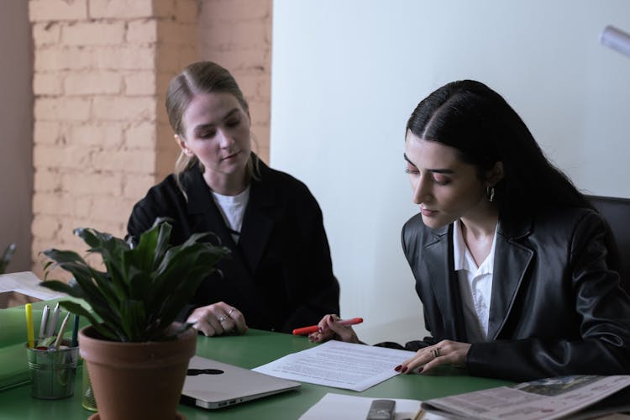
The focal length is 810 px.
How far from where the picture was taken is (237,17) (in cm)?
304

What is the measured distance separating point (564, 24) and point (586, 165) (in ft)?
1.17

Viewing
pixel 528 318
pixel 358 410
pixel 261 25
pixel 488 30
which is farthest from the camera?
pixel 261 25

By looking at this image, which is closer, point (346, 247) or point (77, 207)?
point (346, 247)

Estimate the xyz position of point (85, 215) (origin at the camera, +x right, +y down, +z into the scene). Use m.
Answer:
(-0.88, 0.02, 3.12)

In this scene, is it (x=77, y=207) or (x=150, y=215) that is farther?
(x=77, y=207)

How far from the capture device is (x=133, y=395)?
1001 mm

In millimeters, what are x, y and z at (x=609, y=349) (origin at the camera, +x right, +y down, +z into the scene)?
(520, 245, 1431)

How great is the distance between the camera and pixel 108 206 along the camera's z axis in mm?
3062

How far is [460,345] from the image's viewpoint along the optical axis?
1.48 m

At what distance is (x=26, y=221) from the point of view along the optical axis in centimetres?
326

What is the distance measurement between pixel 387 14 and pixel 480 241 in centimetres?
81

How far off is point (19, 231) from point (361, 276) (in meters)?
1.54

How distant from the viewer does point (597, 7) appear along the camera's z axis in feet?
6.49

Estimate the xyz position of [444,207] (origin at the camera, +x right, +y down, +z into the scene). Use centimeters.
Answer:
(27, 0, 166)

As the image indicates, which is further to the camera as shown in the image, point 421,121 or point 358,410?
point 421,121

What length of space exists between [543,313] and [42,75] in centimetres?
226

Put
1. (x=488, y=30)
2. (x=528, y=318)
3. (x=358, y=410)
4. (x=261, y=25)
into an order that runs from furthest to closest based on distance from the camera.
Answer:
(x=261, y=25), (x=488, y=30), (x=528, y=318), (x=358, y=410)

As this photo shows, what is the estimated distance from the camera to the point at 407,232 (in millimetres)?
1958

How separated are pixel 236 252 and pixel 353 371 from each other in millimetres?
730

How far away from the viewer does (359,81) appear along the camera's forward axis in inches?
93.7

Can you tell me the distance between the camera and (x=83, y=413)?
122 cm

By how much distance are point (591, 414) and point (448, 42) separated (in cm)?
129
